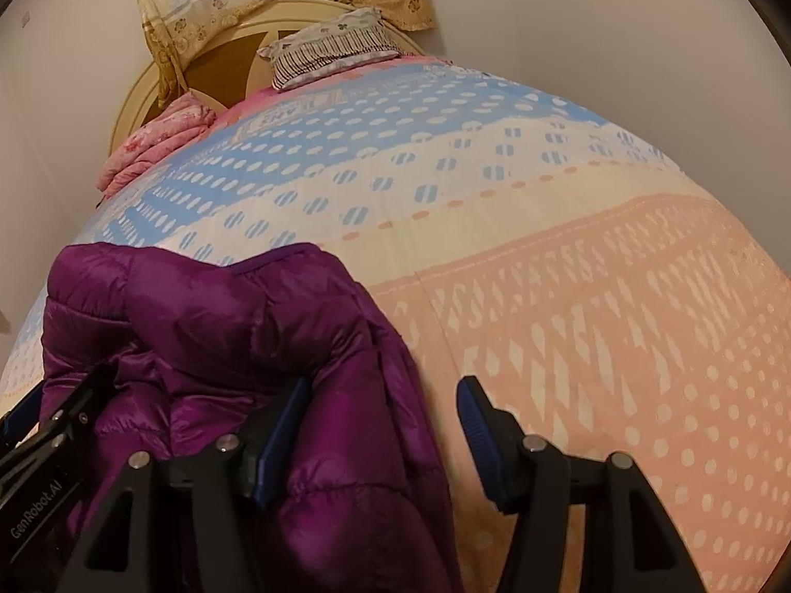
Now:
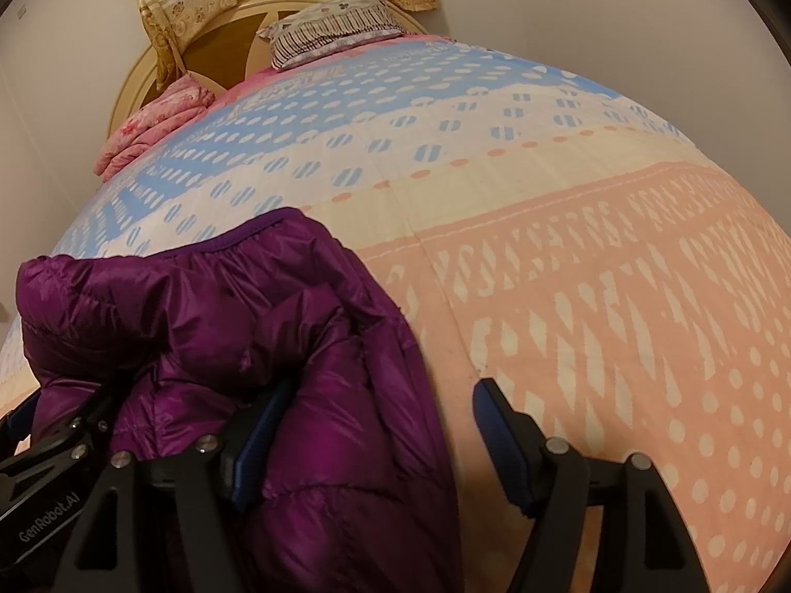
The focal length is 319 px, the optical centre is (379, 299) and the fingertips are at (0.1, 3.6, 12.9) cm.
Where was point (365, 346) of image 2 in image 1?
[382, 355]
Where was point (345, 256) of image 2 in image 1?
[357, 286]
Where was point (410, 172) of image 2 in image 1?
[411, 213]
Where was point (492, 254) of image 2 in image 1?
[481, 291]
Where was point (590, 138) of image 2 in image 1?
[574, 175]
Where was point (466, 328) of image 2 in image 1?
[458, 354]
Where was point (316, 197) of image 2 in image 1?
[327, 235]
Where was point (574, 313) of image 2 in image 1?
[547, 341]
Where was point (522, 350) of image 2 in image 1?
[503, 371]
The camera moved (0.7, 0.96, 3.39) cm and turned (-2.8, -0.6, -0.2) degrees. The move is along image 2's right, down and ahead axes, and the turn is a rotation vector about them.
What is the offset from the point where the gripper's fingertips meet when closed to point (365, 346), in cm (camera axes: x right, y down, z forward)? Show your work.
In image 1: (382, 355)
Lens distortion: small
Without the rotation = (382, 355) rotated by (2.8, 0.6, 0.2) degrees = (385, 339)
Disparity in x = 385 − 365 = 20 px
Pixels from centre = 385 − 379 = 6 px
Depth = (focal length × move right − pixels from centre × move ahead) ÷ disparity = (319 × 0.7 − 6 × 3.39) ÷ 20 = (223.3 − 20.34) ÷ 20 = 202.96 ÷ 20 = 10.1 cm
Right of the camera = (x − centre x) × depth ÷ focal length = (365 − 379) × 10.1 ÷ 319 = -0.4 cm
Down from the camera = (y − centre y) × depth ÷ focal length = (346 − 299) × 10.1 ÷ 319 = 1.5 cm
Offset = (right, down, depth) − fingertips = (-0.4, 1.5, 10.1) − (0.1, 3.6, 12.9) = (-0.5, -2.1, -2.8) cm
Between the fingers? no
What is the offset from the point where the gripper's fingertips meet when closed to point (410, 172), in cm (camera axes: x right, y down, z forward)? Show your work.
In image 1: (411, 213)
Lens distortion: too large to triangulate
Estimated depth ≈ 22.8 cm
Right of the camera ≈ 2.3 cm
Down from the camera ≈ -9.6 cm
Offset = (right, down, depth) − fingertips = (2.3, -9.6, 22.8) − (0.1, 3.6, 12.9) = (2.2, -13.2, 9.9) cm
Between the fingers? no
